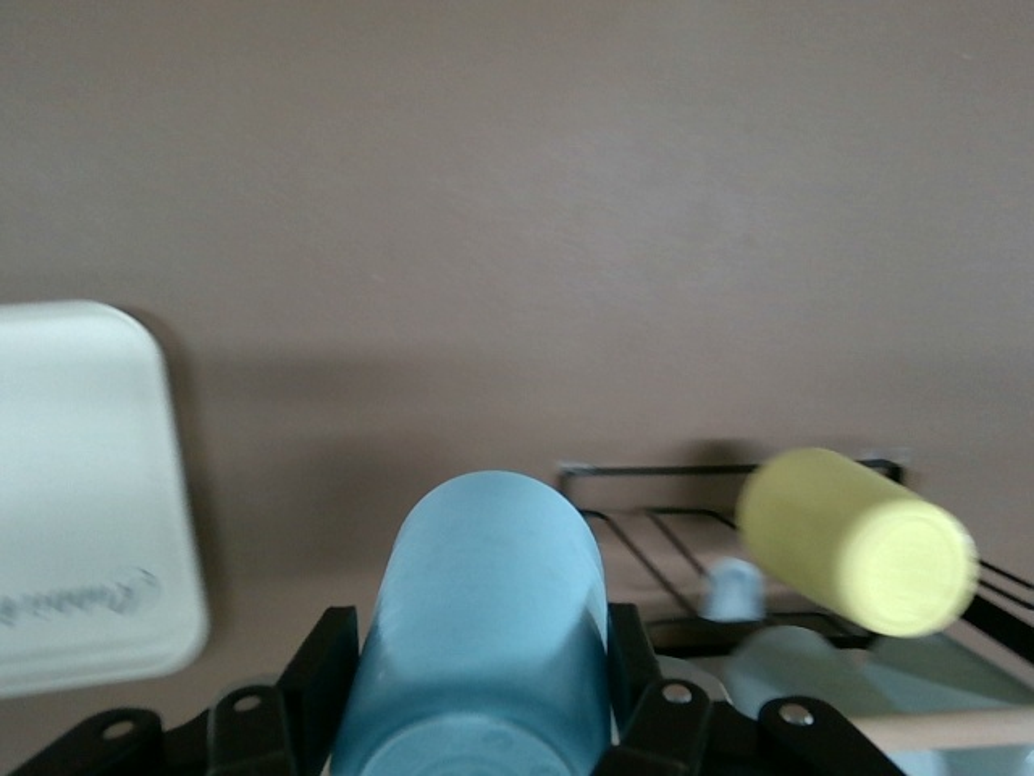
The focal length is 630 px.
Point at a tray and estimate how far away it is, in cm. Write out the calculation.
Pixel: (83, 503)
Endpoints: (105, 304), (105, 683)
Span in pixels = 683 - 304 = 379 px
Real span ≈ 22.9 cm
Distance from the camera = focal length * real span / span in pixels = 630 * 22.9 / 379 = 38.1 cm
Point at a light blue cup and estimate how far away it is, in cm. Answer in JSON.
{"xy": [477, 632], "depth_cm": 12.5}
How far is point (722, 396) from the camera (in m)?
0.400
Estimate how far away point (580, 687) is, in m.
0.123
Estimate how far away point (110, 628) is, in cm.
37.4
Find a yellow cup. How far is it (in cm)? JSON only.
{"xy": [855, 542], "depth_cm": 26.5}
